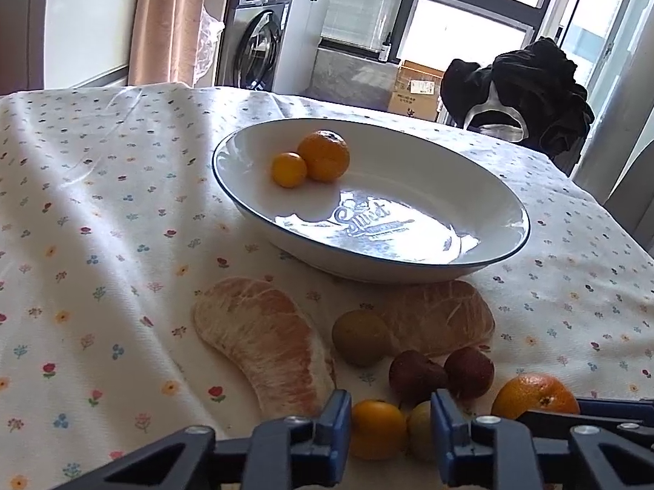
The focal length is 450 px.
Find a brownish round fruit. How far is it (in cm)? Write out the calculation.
Location: (470, 372)
Endpoints: (464, 347), (476, 397)
Size in the image = sqrt((476 - 464)^2 + (397 - 347)^2) = 51 px
True size: about 2.4 cm
Distance = focal length * true size / size in the image = 450 * 2.4 / 51 = 21.2 cm
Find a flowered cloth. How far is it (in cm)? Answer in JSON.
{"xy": [73, 219], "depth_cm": 20.8}
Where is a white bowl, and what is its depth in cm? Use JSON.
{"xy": [413, 213], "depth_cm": 32.2}
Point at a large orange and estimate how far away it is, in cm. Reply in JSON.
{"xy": [527, 391], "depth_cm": 18.0}
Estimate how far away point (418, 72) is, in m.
2.243
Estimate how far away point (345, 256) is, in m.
0.203
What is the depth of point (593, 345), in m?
0.274
